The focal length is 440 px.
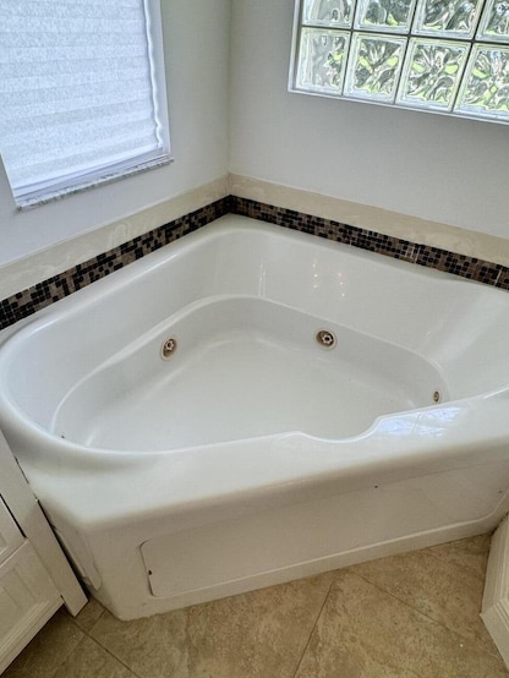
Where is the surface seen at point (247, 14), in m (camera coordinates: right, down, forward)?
(-0.02, -1.12, 1.53)

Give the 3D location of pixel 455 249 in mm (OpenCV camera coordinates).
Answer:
(710, -315, 1531)

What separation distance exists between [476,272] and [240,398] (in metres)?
0.95

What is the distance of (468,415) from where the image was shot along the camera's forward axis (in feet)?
3.38

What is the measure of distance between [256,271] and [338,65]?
780 millimetres

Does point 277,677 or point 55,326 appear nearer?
point 277,677

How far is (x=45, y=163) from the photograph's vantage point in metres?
1.23

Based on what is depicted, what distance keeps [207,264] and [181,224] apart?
185mm

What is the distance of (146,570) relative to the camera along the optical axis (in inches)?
39.5

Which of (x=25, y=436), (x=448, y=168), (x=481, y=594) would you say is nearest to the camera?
(x=25, y=436)

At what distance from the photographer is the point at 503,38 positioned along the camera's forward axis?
47.6 inches

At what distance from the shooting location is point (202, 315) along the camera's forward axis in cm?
177

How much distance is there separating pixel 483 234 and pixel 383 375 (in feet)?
1.98

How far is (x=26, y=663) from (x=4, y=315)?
2.91ft

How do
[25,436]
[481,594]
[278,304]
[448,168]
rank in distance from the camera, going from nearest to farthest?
[25,436] < [481,594] < [448,168] < [278,304]

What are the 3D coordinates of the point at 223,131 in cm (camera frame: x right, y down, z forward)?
(-12, -82, 175)

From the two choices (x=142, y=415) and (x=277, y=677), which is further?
(x=142, y=415)

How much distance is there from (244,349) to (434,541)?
0.97 meters

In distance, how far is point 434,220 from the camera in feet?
4.99

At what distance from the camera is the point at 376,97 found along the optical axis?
145cm

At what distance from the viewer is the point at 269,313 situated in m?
1.85

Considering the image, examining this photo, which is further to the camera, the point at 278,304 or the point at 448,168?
the point at 278,304

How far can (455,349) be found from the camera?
4.96 feet
